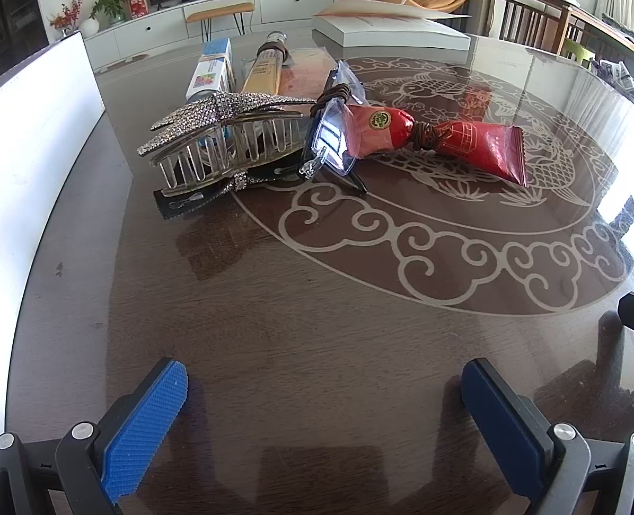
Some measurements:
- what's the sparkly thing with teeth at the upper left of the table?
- It's a hair claw clip covered in rhinestones.
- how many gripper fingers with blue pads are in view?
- two fingers
- From the camera, how far is the thick white book seen at (394, 31), in centimeters?
- Its depth is about 35.0 centimeters.
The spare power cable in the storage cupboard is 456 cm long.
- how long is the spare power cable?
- 456 cm
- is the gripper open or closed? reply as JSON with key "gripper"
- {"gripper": "open"}
- What's the z-distance of the dark round table seen at (331, 325) from the camera, in centimeters?
- Close to 12.7 centimeters.
- Under 40 centimeters from the camera, the tan tube seen at (264, 68)? (yes/no)
- yes
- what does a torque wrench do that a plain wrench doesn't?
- It lets you tighten a fastener to a set torque.
